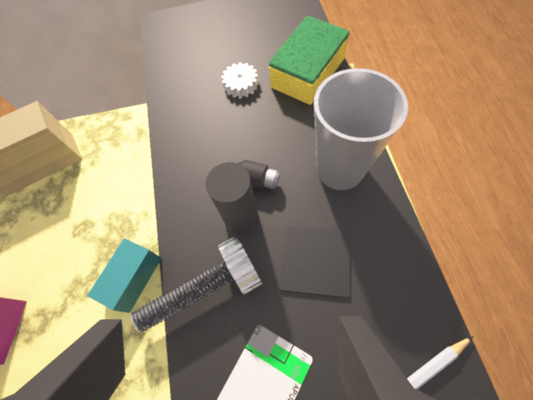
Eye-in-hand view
Only counting the approach direction, the cup is forward of the fingertip plane by 0.187 m.
Only counting the approach direction, the pencil is forward of the fingertip plane by 0.119 m.
Only counting the approach direction, the plug is forward of the fingertip plane by 0.197 m.
Only counting the approach direction, the gear is forward of the fingertip plane by 0.276 m.
Only counting the approach direction, the bolt is forward of the fingertip plane by 0.140 m.
Only counting the approach direction, the block at <124, 277> is forward of the fingertip plane by 0.148 m.
